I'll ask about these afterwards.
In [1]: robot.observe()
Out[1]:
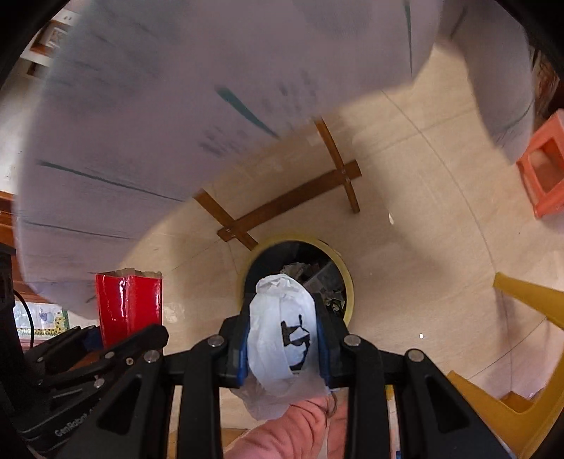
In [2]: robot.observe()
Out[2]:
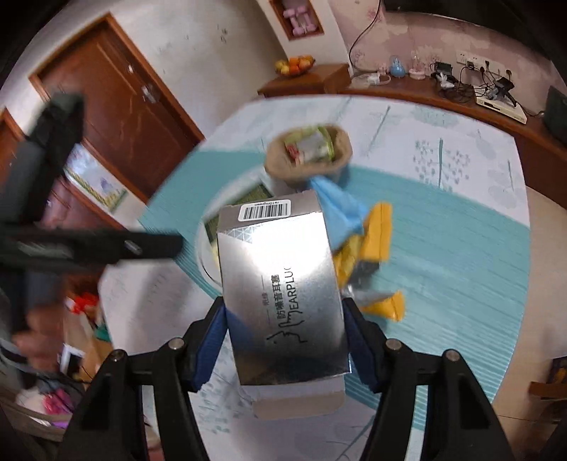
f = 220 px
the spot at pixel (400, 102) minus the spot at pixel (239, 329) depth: 0.194 m
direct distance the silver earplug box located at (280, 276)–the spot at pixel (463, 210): 0.206 m
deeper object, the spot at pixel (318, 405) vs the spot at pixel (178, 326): the spot at pixel (178, 326)
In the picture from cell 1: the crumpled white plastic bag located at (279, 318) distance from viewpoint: 0.092 m
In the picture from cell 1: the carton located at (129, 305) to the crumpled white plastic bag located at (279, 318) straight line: 0.106 m
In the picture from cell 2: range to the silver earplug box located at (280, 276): 0.103 m
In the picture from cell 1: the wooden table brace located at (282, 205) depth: 0.514 m
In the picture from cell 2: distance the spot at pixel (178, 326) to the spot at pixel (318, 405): 0.199 m
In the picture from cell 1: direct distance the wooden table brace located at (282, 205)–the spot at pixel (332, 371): 0.470 m
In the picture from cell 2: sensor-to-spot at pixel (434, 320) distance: 0.138 m
